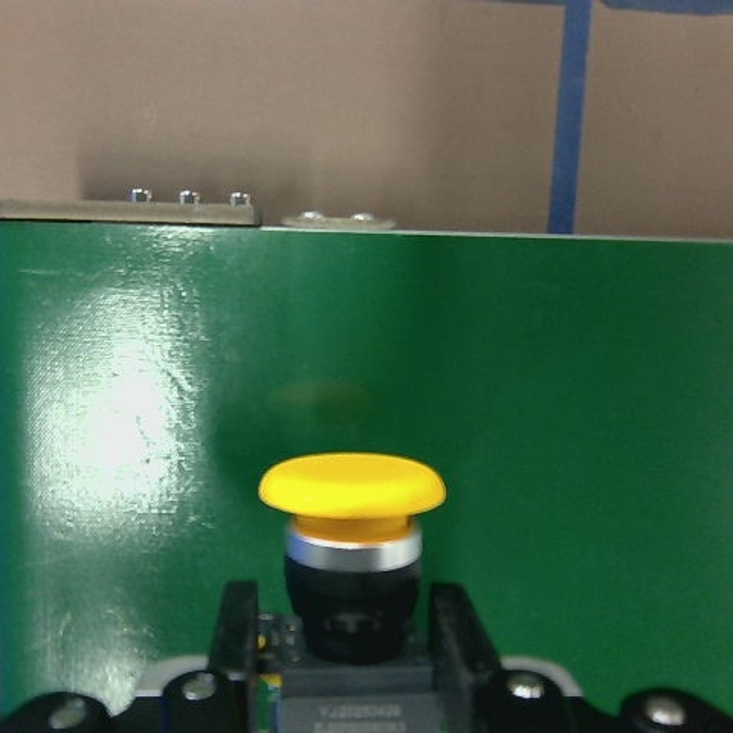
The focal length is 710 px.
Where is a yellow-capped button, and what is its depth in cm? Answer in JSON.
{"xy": [344, 497], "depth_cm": 15.0}
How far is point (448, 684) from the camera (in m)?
0.12
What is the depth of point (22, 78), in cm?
26.2
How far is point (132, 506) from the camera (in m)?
0.21
